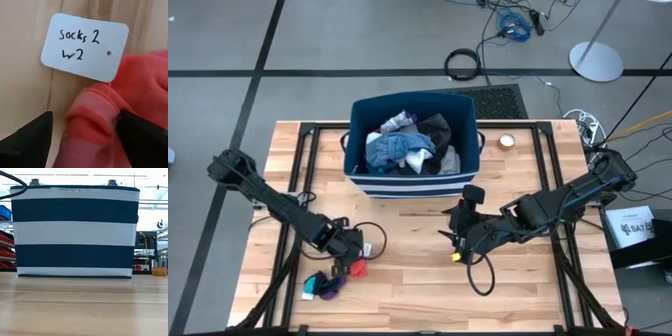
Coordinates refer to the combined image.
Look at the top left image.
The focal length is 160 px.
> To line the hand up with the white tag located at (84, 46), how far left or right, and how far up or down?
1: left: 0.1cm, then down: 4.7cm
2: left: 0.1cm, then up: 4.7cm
2
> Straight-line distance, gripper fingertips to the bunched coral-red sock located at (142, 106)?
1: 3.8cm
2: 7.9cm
1
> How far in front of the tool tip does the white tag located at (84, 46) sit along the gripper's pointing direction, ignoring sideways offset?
0.6cm
